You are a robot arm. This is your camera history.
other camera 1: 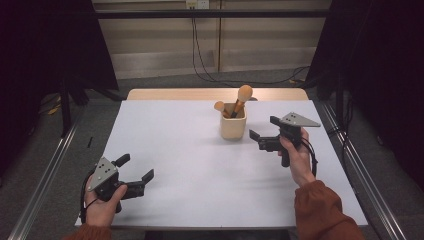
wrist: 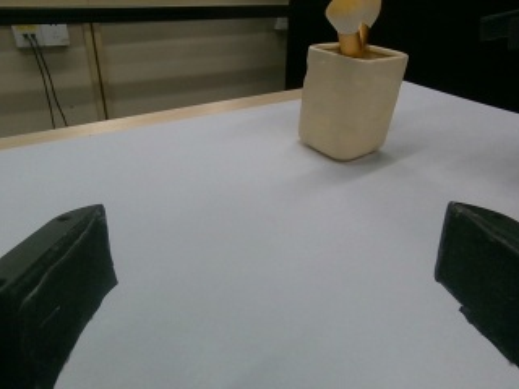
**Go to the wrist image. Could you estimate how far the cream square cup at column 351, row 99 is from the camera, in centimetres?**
34.2

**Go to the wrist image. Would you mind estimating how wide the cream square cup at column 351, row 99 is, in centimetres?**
9.4

